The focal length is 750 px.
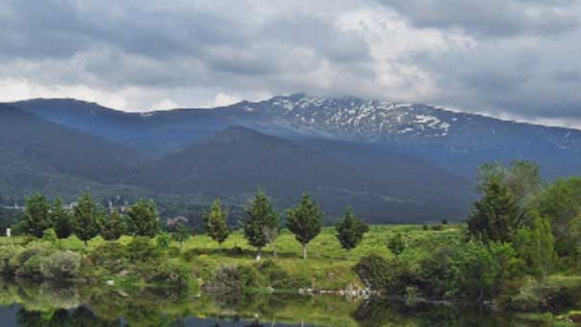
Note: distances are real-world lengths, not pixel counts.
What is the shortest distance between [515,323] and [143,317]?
36556 mm

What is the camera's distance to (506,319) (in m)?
75.3

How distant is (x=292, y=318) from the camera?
247 ft

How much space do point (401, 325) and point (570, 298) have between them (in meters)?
18.0

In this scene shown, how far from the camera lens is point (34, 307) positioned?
259ft

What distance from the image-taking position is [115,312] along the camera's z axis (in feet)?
254

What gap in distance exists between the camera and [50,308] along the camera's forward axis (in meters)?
78.9

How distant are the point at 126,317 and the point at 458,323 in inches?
1299

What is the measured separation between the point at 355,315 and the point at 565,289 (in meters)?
21.8

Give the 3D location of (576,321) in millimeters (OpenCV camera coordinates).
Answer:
(27162, 15038, 70598)

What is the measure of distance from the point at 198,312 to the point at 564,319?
120 ft

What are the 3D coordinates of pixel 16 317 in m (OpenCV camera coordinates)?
(-26.45, 14.87, 73.14)

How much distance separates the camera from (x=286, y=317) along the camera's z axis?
75.8 m

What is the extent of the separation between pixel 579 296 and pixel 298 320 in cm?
2815

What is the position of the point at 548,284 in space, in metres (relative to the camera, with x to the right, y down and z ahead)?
(26.68, 12.53, 76.89)

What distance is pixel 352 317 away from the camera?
254 ft

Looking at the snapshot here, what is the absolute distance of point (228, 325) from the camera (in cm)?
7129

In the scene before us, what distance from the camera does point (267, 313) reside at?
78.6 m
